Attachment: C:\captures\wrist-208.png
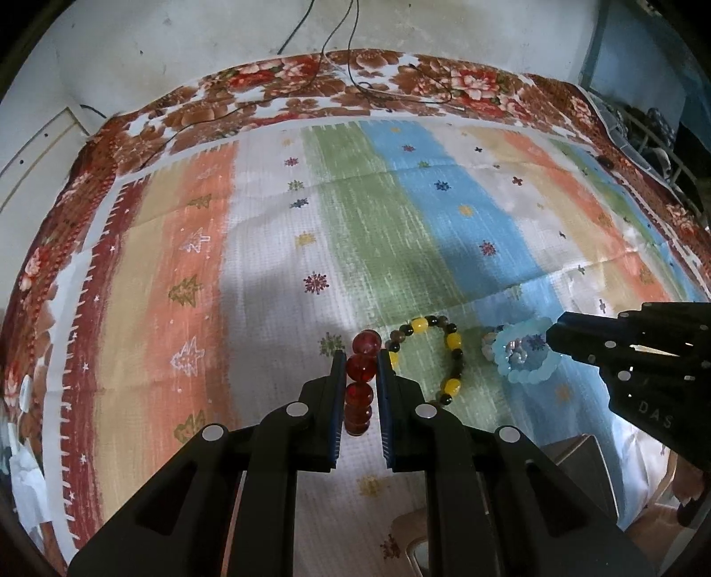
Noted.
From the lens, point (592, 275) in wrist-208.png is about 27 cm away.
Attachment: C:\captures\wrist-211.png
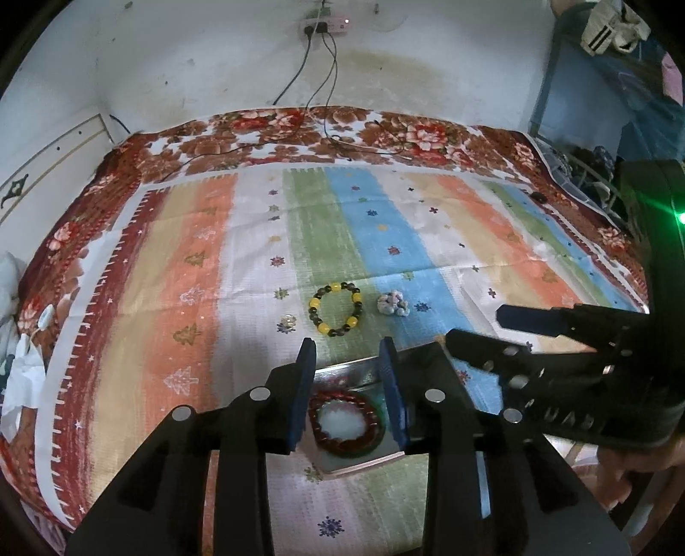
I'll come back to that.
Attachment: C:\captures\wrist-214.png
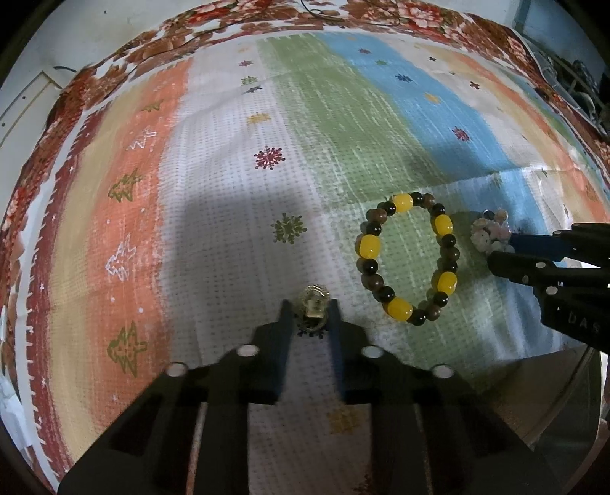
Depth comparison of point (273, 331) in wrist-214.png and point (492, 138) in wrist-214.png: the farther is point (492, 138) in wrist-214.png.
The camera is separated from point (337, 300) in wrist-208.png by 24 cm.
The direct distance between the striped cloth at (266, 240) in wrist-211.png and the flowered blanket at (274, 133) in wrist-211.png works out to 58 cm.
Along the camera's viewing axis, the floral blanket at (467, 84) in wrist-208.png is 60 cm out.
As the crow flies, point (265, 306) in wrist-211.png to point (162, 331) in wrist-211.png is 15 cm.
